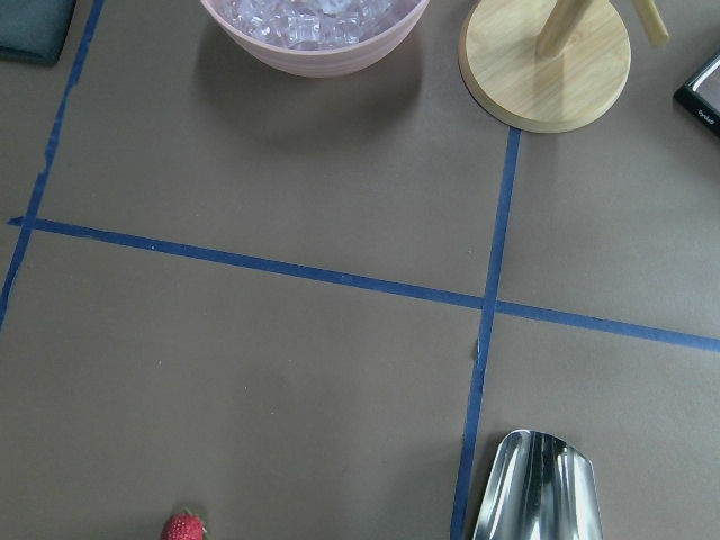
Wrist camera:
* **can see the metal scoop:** yes
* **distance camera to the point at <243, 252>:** 43.9 centimeters
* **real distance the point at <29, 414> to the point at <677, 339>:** 52.7 centimeters
